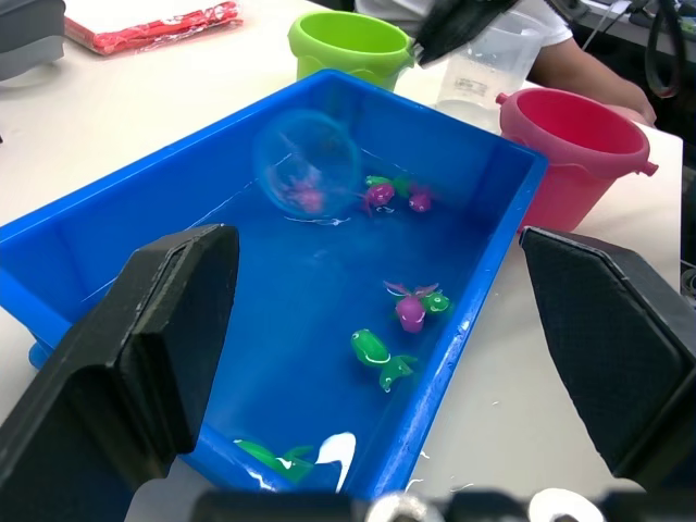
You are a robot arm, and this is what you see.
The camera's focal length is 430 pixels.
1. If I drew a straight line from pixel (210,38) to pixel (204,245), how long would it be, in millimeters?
601 millimeters
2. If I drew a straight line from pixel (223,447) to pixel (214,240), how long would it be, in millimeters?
83 millimeters
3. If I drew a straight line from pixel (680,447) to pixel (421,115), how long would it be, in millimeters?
302 millimeters
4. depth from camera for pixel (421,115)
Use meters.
0.327 meters
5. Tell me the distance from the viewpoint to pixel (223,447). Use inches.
5.2 inches
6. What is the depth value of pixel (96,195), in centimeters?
19.9 centimeters
